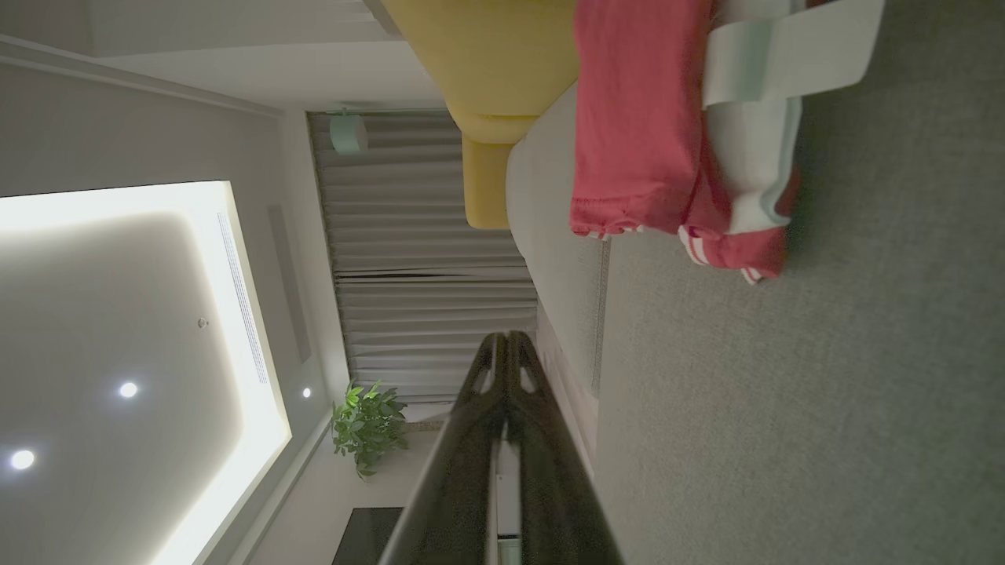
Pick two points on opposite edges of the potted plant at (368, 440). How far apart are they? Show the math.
Actual size ≈ 72.3 cm
Endpoints: (367, 392), (370, 474)
Apparent size = sqrt((370 - 367)^2 + (474 - 392)^2) = 82 px
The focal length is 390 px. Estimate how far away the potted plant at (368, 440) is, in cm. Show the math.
Distance from the camera = focal length * actual size / apparent size = 390 * 72.3 / 82 = 343.9 cm
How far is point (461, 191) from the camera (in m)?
3.589
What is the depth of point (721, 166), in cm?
15.1
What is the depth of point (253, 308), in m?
2.795
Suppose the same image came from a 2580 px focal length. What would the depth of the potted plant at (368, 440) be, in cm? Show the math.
Distance from the camera = focal length * actual size / apparent size = 2580 * 72.3 / 82 = 2274.8 cm
